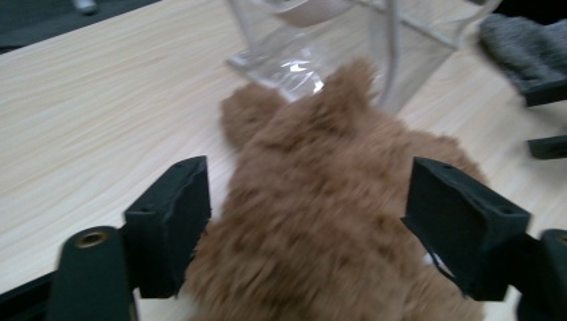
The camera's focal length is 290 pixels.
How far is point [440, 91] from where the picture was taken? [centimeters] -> About 35.9 cm.
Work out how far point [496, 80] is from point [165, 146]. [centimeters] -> I'd say 41.6 cm.
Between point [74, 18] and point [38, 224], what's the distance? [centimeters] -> Looks like 156.0 cm.
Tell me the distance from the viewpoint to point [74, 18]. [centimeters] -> Roughly 137.2 cm from the viewpoint.
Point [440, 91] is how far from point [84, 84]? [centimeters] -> Estimated: 42.4 cm.
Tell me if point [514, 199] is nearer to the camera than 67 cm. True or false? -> True.
